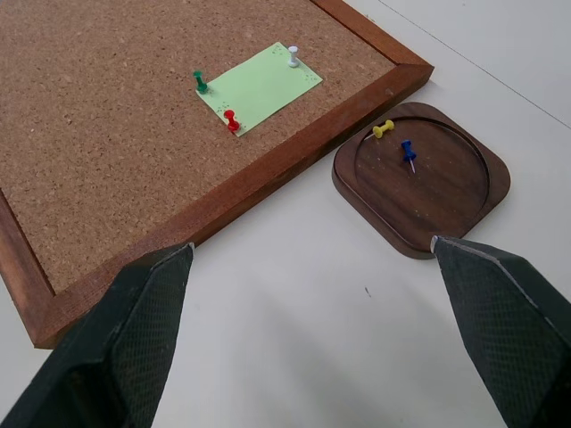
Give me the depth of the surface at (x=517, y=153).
23.6 centimeters
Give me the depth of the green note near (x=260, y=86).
24.6 centimeters
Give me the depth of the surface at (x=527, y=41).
28.1 centimeters
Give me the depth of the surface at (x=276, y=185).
22.0 centimeters
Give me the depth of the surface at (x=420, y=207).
21.0 centimeters
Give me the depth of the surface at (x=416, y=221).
20.6 centimeters
